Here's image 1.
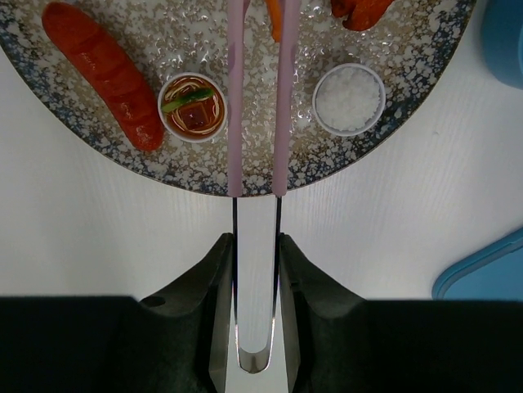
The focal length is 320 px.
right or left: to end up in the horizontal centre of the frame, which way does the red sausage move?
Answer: right
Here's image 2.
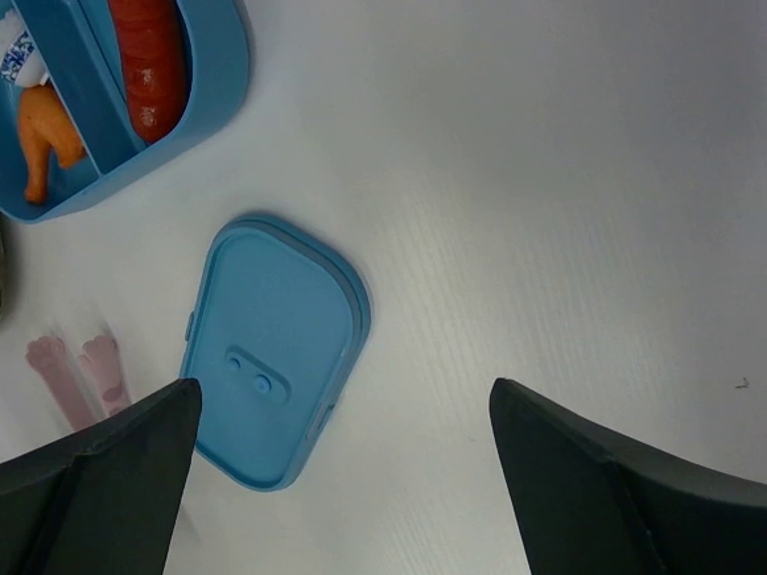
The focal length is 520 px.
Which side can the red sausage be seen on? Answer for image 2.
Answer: left
